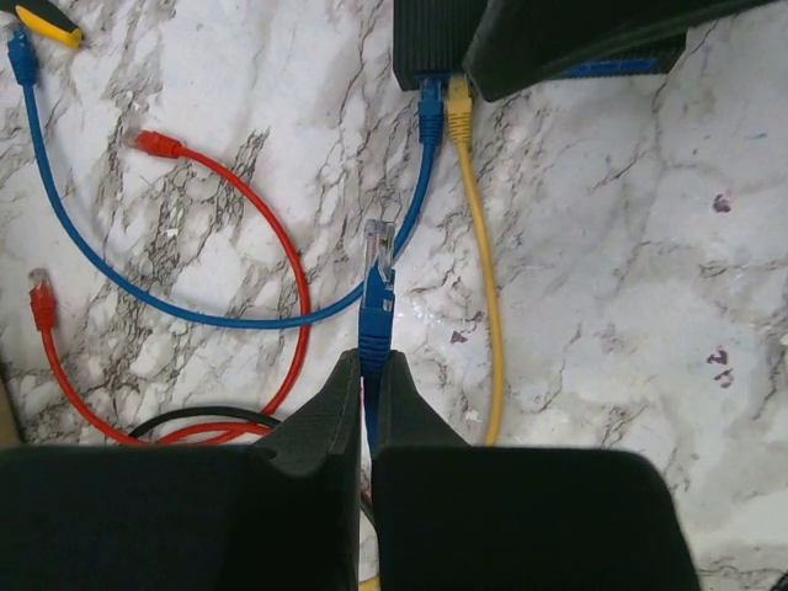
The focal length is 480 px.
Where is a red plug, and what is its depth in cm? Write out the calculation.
Location: (42, 296)
Opposite edges: (39, 268), (46, 332)
Size in pixels = sqrt((46 - 39)**2 + (332 - 268)**2) = 64 px
Actual size ~ 4.5 cm
Depth = focal length * actual size / size in pixels = 480 * 4.5 / 64 = 33.8 cm
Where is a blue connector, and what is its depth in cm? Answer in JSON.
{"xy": [376, 314], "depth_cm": 12.9}
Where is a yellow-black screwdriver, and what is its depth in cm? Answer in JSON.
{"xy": [67, 30], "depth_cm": 31.1}
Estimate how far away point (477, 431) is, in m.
0.280
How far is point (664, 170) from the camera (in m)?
0.250
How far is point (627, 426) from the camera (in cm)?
26.2
